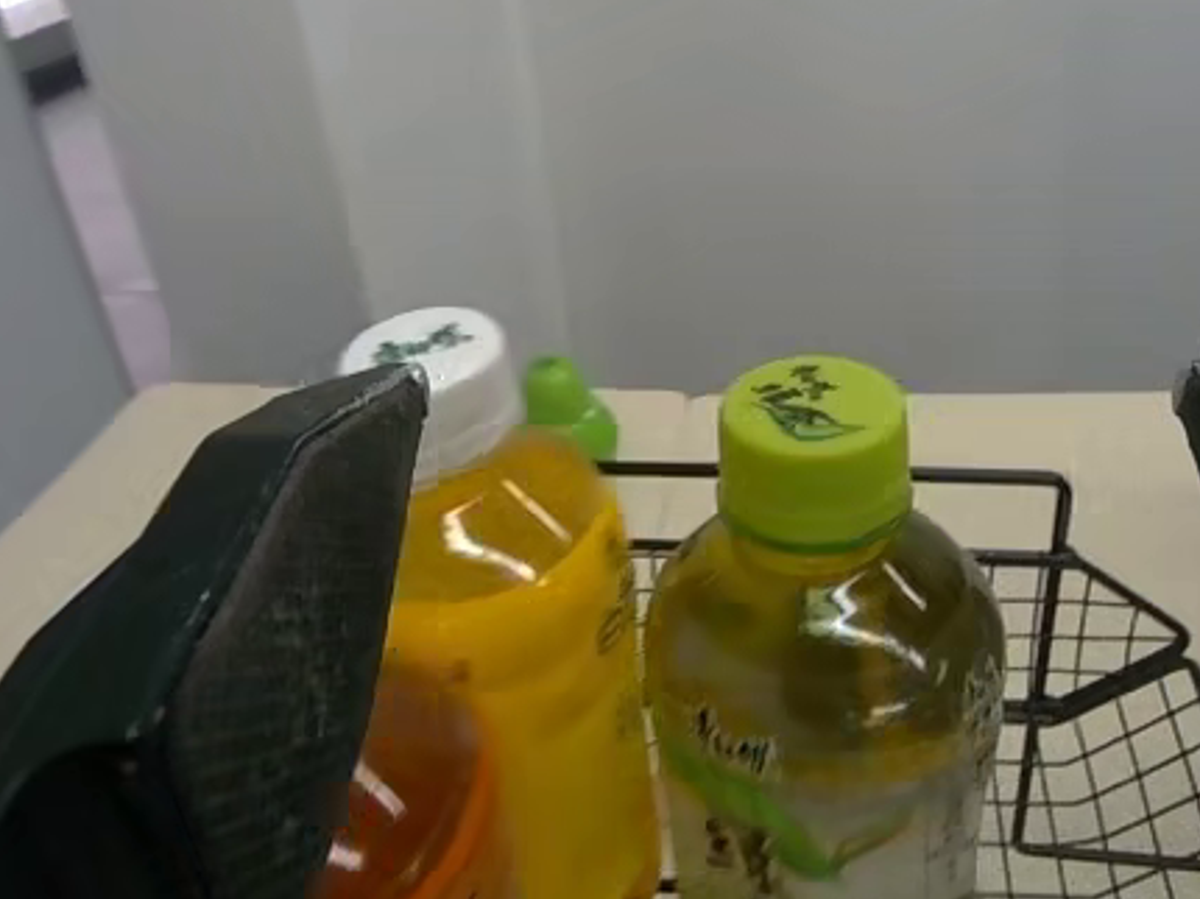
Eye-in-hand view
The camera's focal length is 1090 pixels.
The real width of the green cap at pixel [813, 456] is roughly 2.9 cm.
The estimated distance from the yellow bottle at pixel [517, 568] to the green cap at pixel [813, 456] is 6.5 cm.
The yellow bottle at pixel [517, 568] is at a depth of 19.6 cm.
